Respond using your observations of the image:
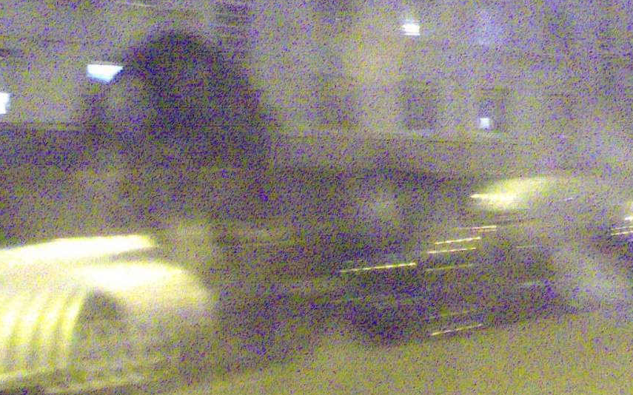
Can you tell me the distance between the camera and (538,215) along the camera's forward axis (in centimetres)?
723

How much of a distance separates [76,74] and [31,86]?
119 cm

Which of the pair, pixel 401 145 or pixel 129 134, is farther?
pixel 401 145

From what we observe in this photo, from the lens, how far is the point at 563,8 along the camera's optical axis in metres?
29.0

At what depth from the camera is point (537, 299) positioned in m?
8.22

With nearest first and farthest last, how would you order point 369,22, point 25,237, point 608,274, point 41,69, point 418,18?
point 25,237, point 608,274, point 41,69, point 369,22, point 418,18

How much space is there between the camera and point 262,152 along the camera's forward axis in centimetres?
1354

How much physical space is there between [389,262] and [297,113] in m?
15.5

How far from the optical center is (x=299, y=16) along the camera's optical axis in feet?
70.3

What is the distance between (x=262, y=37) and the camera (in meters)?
20.9

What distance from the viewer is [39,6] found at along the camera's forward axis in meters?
16.8

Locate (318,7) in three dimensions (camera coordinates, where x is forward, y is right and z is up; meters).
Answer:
(22.03, 0.05, 5.56)

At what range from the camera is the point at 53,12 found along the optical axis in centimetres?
1702

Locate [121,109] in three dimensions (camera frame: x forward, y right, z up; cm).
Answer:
(1267, -349, 149)

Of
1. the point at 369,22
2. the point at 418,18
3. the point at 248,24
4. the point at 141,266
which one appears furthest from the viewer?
the point at 418,18

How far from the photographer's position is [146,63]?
42.6 ft

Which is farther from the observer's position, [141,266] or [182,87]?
[182,87]

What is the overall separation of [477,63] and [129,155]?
16651 millimetres

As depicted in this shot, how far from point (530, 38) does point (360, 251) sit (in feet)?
76.4

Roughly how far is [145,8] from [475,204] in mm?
12731

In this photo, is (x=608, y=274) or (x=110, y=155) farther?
(x=110, y=155)

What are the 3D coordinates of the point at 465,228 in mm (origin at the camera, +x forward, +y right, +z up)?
(6740, 1315, -254)

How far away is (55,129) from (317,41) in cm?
849
